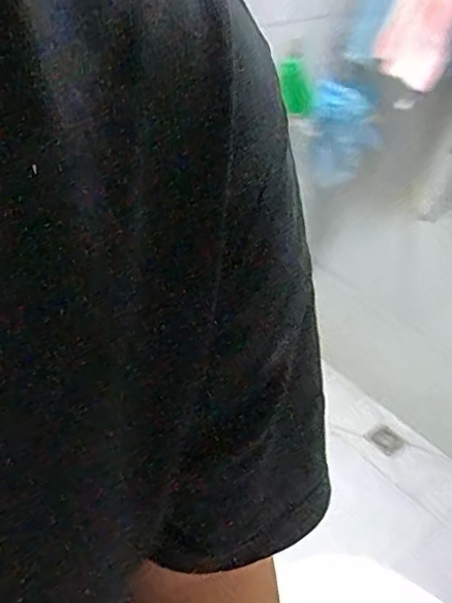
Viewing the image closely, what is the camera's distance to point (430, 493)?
1697mm

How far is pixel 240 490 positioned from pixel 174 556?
5.4 centimetres

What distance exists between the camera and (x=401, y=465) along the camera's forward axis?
5.791ft

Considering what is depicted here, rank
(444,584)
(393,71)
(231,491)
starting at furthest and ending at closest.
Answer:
(444,584)
(393,71)
(231,491)

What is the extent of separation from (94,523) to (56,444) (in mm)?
50

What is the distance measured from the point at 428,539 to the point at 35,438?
4.968ft

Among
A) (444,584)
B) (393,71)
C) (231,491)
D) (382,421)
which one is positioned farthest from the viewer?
(382,421)

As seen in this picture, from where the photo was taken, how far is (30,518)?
32.8 cm

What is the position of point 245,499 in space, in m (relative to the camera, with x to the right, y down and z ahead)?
(0.010, 0.103, 0.314)

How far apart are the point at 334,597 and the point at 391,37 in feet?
3.860

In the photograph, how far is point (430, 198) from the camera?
1509mm

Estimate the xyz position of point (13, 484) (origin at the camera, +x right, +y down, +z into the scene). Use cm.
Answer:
(-11.7, 10.1, 32.6)

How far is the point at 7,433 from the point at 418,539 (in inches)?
60.46

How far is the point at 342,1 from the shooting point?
1.352 meters

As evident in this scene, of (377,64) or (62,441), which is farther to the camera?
(377,64)

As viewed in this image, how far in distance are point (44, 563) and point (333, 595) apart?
995 millimetres

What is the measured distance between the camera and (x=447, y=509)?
166.0 cm

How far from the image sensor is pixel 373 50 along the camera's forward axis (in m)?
1.384

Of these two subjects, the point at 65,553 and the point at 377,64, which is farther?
the point at 377,64

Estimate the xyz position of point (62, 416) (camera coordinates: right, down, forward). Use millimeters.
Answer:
(-89, 63, 323)

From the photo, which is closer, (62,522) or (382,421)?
(62,522)

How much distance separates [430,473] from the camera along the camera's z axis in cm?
174.1

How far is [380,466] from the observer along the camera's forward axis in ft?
5.823
